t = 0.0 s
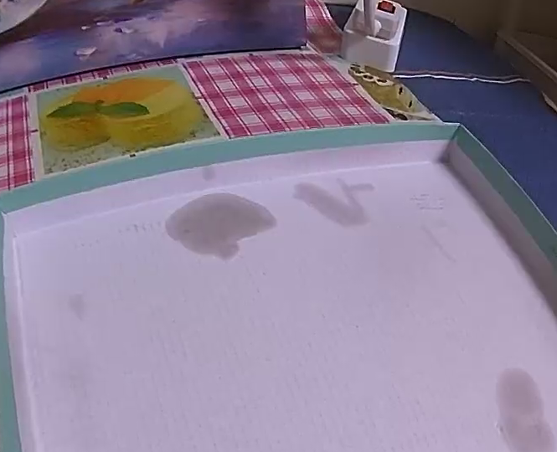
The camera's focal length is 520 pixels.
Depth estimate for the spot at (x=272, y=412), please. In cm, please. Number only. 20.3
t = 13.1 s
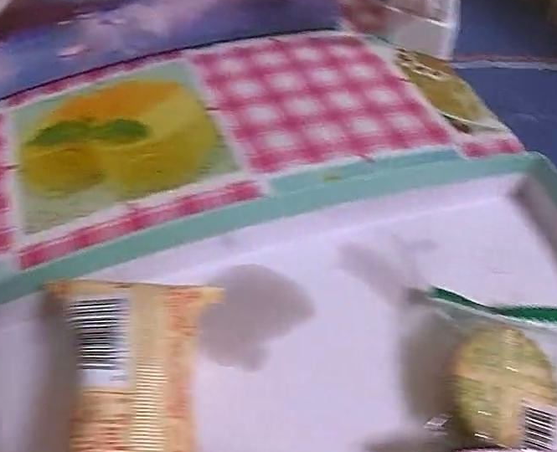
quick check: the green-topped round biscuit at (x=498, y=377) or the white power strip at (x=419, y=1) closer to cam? green-topped round biscuit
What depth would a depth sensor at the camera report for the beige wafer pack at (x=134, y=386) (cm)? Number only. 15.0
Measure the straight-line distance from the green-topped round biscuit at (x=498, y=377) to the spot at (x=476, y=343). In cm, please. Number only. 1.6
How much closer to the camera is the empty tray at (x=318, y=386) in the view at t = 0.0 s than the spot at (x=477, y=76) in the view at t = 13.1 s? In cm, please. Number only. 13.3
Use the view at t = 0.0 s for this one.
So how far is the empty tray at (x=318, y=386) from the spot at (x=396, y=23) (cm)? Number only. 33.8
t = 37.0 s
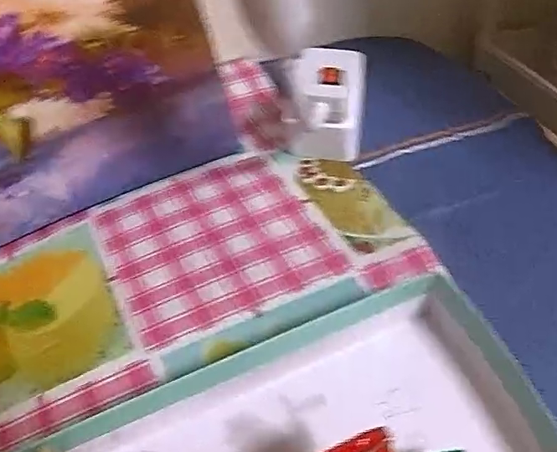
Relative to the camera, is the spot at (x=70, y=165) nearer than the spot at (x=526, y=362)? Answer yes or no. No
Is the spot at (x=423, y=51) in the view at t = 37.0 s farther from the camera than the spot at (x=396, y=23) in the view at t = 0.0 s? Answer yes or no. Yes
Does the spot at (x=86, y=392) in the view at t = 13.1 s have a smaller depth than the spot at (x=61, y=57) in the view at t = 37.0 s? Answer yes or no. Yes
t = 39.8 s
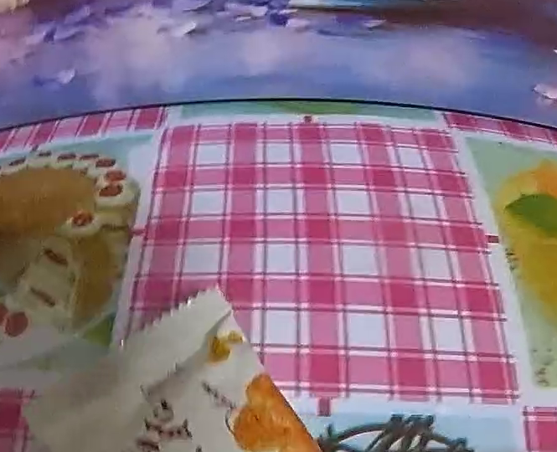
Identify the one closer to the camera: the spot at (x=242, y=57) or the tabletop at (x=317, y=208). tabletop at (x=317, y=208)
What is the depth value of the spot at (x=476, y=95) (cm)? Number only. 22.4
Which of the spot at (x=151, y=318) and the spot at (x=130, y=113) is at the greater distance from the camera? spot at (x=130, y=113)
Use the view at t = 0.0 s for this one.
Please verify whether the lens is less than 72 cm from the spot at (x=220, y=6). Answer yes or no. Yes
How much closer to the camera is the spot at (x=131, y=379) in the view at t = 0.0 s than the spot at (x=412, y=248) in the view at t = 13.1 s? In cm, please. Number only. 3.7
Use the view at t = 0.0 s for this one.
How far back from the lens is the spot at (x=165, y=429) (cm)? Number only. 19.1
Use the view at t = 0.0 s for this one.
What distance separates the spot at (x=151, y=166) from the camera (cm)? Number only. 27.7
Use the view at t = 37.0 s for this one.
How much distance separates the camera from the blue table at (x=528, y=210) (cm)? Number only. 32.8
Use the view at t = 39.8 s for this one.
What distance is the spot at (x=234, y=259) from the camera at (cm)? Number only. 17.3
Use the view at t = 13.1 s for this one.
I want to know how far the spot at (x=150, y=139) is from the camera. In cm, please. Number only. 28.2
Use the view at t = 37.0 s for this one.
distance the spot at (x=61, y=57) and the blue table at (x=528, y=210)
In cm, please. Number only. 31.1
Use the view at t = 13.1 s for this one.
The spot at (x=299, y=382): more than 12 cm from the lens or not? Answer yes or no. Yes
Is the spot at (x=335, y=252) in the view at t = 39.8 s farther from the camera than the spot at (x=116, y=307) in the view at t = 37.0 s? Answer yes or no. No
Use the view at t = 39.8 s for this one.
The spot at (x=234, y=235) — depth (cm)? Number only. 18.1
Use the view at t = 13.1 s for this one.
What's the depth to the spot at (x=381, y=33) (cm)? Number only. 37.1
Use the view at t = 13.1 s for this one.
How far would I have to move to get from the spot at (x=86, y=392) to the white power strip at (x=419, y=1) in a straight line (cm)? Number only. 32.5
